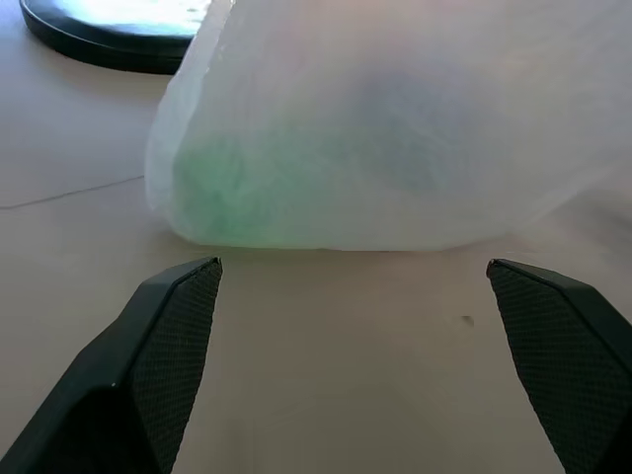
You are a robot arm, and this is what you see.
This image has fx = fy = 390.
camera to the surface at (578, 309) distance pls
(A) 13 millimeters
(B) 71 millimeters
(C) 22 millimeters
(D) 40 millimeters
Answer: B
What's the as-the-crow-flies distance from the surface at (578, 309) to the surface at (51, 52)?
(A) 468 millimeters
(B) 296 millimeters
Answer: A
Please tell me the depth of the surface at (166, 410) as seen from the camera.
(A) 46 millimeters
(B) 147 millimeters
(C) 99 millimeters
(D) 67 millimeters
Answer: D
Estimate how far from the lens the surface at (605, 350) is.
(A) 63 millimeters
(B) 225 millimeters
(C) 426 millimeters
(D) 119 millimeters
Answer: A
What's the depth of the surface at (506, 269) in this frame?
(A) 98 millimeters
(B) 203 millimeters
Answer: A
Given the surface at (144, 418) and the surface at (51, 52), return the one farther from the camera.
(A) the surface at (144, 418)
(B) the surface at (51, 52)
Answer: B
